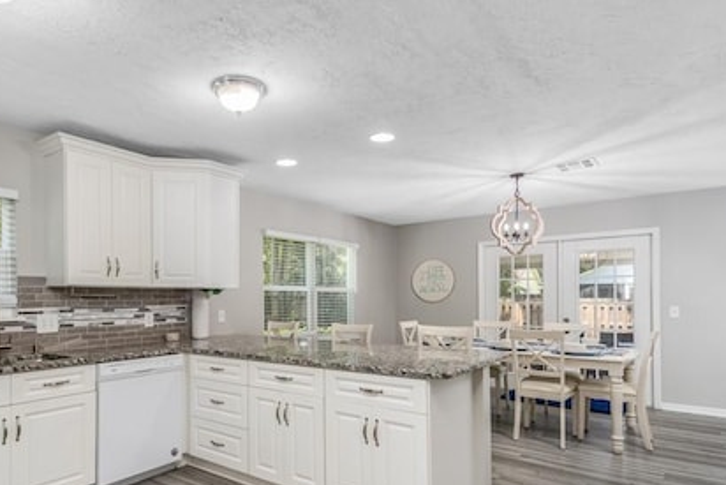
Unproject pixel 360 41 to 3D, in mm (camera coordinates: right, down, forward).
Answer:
(-29, -867, 2227)

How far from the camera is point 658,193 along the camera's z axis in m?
5.55

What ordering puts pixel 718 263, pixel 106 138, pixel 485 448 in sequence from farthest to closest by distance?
pixel 718 263 → pixel 106 138 → pixel 485 448

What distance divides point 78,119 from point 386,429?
2624mm

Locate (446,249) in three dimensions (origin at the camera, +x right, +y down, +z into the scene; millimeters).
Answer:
(1112, 136, 6826)

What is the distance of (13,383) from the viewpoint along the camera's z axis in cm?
234

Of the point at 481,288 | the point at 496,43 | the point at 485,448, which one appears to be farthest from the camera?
the point at 481,288

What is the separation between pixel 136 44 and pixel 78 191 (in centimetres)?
134

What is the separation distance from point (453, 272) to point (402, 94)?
167 inches

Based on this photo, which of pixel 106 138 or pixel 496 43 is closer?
pixel 496 43

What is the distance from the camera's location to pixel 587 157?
161 inches

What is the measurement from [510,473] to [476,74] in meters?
2.58

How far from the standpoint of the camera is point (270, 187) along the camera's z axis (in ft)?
16.0

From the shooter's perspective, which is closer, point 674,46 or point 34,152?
point 674,46

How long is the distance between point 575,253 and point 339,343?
3.50 metres

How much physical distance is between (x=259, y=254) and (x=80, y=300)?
6.39 feet

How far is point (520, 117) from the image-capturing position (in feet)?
10.5

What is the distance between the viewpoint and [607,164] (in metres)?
4.31

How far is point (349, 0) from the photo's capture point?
1.93m

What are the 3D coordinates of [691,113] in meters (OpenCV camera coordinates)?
(1.94, -0.74, 3.22)

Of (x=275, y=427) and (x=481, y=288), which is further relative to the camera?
(x=481, y=288)

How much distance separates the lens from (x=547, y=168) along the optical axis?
4.39 metres

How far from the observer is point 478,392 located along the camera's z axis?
110 inches
